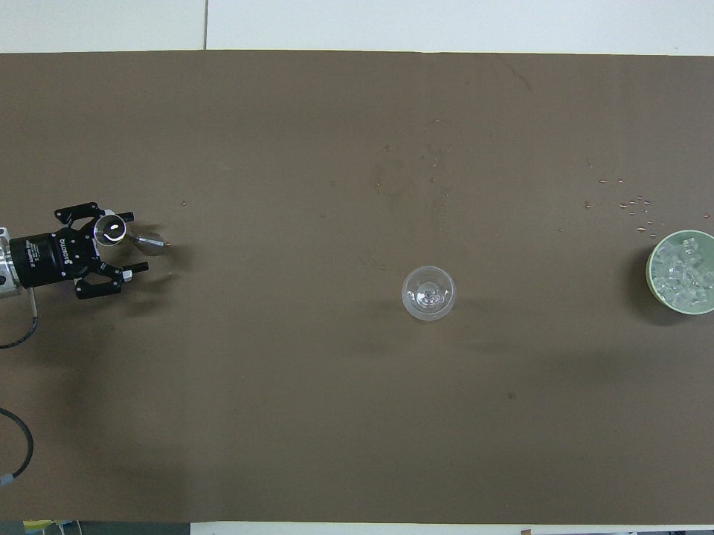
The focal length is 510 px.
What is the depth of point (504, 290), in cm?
85.1
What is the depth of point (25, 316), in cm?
84.9
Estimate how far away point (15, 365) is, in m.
0.839
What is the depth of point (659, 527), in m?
0.812
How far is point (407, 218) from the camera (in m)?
0.868
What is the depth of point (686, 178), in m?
0.877
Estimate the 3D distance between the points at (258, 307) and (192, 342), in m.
0.121
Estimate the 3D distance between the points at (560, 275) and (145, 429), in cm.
72.1
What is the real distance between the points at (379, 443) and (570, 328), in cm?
36.5
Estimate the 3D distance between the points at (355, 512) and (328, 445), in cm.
11.3
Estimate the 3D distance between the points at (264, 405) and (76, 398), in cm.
30.4
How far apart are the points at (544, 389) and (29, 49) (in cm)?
108.5
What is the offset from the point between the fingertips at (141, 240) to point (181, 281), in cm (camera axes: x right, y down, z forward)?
4.9, 6.8, 3.0
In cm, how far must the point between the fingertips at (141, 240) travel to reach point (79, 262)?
9.3
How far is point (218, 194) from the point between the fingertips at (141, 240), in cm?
14.2
